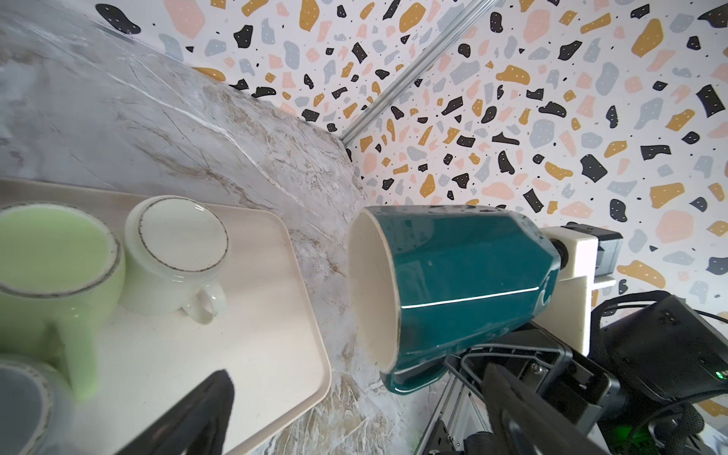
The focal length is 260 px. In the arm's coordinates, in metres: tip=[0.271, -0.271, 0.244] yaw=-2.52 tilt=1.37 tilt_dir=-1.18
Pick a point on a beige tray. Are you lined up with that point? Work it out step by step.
Beige tray: at (157, 353)
Where the gripper would land if lowered vertically: (149, 453)
Error right in the image ≈ -0.027 m (measured in the arm's xy plane; from this camera angle, the point appears right of the landing spot)
Error up in the image ≈ 0.066 m
Image right, in the arm's axes = (cos(yaw), sin(yaw)) = (cos(-2.52), sin(-2.52)) = (-0.813, -0.582)
Image up, in the arm's axes = (-sin(yaw), cos(yaw)) = (0.582, -0.813)
Move = error right × image right + error up × image up = -0.027 × (-0.813, -0.582) + 0.066 × (0.582, -0.813) = (0.060, -0.038) m
Goal = tip + move = (0.271, -0.271) + (0.060, -0.038) = (0.331, -0.309) m
Length of the move = √(0.060² + (-0.038)²) = 0.071 m
Lined up (within 0.02 m)? 0.071 ≥ 0.02, so no
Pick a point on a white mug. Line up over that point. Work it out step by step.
White mug: at (175, 234)
Where the gripper would land if lowered vertically: (149, 453)
Error right in the image ≈ -0.071 m (measured in the arm's xy plane; from this camera angle, the point appears right of the landing spot)
Error up in the image ≈ 0.124 m
Image right, in the arm's axes = (cos(yaw), sin(yaw)) = (cos(-2.52), sin(-2.52)) = (-0.813, -0.582)
Image up, in the arm's axes = (-sin(yaw), cos(yaw)) = (0.582, -0.813)
Move = error right × image right + error up × image up = -0.071 × (-0.813, -0.582) + 0.124 × (0.582, -0.813) = (0.130, -0.059) m
Goal = tip + move = (0.271, -0.271) + (0.130, -0.059) = (0.401, -0.330) m
Length of the move = √(0.130² + (-0.059)²) = 0.143 m
Lined up before moving (within 0.02 m)? 0.143 ≥ 0.02, so no
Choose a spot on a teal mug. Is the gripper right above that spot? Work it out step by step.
Teal mug: at (453, 270)
Where the gripper would land if lowered vertically: (149, 453)
Error right in the image ≈ 0.018 m
Error up in the image ≈ 0.037 m
Image right, in the arm's axes = (cos(yaw), sin(yaw)) = (cos(-2.52), sin(-2.52)) = (-0.813, -0.582)
Image up, in the arm's axes = (-sin(yaw), cos(yaw)) = (0.582, -0.813)
Move = error right × image right + error up × image up = 0.018 × (-0.813, -0.582) + 0.037 × (0.582, -0.813) = (0.007, -0.041) m
Goal = tip + move = (0.271, -0.271) + (0.007, -0.041) = (0.278, -0.312) m
Length of the move = √(0.007² + (-0.041)²) = 0.042 m
Lined up (within 0.02 m)? 0.042 ≥ 0.02, so no
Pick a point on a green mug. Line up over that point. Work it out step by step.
Green mug: at (61, 253)
Where the gripper would land if lowered vertically: (149, 453)
Error right in the image ≈ -0.110 m
Error up in the image ≈ 0.066 m
Image right, in the arm's axes = (cos(yaw), sin(yaw)) = (cos(-2.52), sin(-2.52)) = (-0.813, -0.582)
Image up, in the arm's axes = (-sin(yaw), cos(yaw)) = (0.582, -0.813)
Move = error right × image right + error up × image up = -0.110 × (-0.813, -0.582) + 0.066 × (0.582, -0.813) = (0.128, 0.010) m
Goal = tip + move = (0.271, -0.271) + (0.128, 0.010) = (0.399, -0.261) m
Length of the move = √(0.128² + 0.010²) = 0.128 m
Lined up before moving (within 0.02 m)? 0.128 ≥ 0.02, so no
